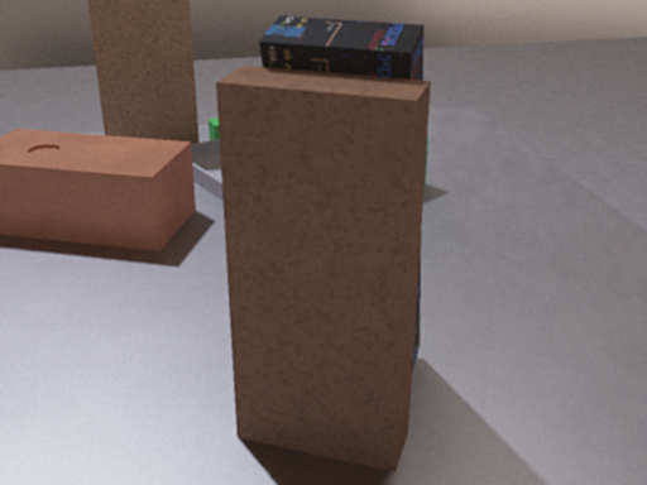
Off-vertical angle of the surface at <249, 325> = 0 deg
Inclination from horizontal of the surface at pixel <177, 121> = 90 deg
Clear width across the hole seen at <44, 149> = 2.8 cm
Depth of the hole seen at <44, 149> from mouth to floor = 0.3 cm
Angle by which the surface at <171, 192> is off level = 90 deg
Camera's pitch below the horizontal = 26 deg
